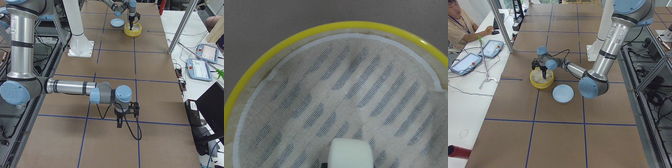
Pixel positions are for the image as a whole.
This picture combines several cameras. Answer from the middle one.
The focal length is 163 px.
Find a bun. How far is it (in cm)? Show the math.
Location: (350, 152)
Endpoints: (329, 153), (371, 153)
Size in the image = 371 - 329 = 42 px
Real size ≈ 3.0 cm
Depth = focal length · real size / size in the image = 163 · 3.0 / 42 = 11.6 cm
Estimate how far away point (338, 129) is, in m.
0.165
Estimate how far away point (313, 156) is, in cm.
16.4
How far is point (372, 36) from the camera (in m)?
0.147
